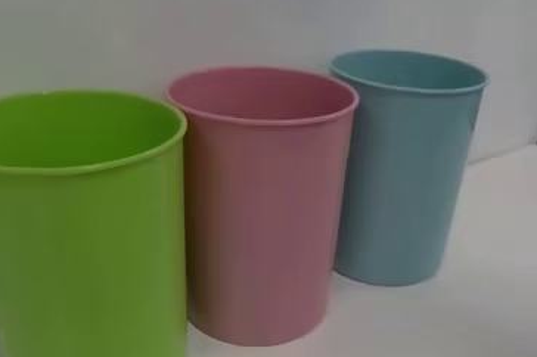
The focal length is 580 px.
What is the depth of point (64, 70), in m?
0.47
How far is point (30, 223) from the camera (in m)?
0.36
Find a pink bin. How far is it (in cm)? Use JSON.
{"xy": [261, 210], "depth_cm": 47.3}
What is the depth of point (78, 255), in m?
0.38
